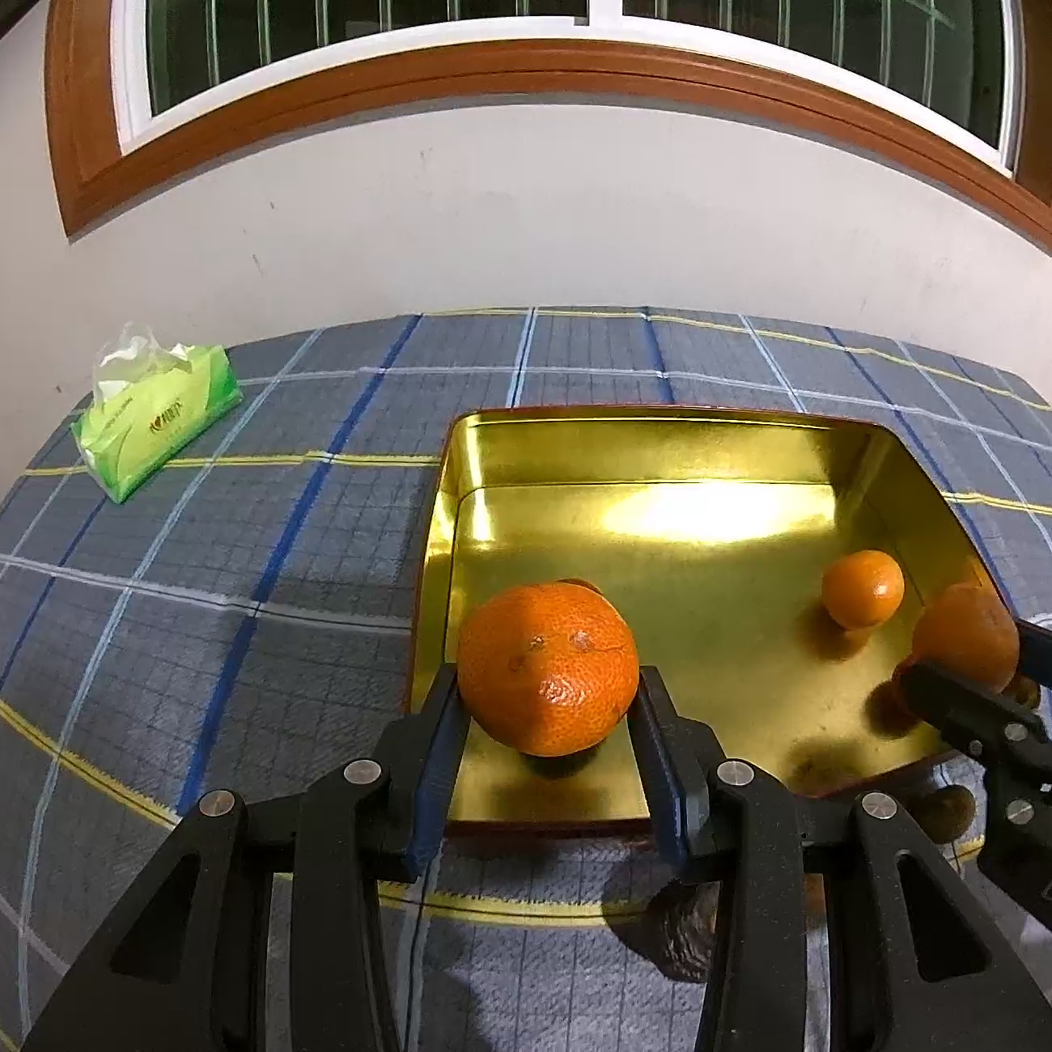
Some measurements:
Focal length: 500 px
Sweeping a vertical line from the image's left edge toward its right, would it reach the green tissue pack before the large orange at x=549, y=671?

yes

On the horizontal interval spanning the centers of the green tissue pack and the large orange at x=549, y=671, which end, right or left, is the green tissue pack at?

left

Scanning this photo from top to bottom, which do you reach first, the large orange at x=549, y=671 or the green tissue pack?

the green tissue pack

Relative to the large orange at x=549, y=671, does the green tissue pack belong to the background or the foreground of the shot?

the background

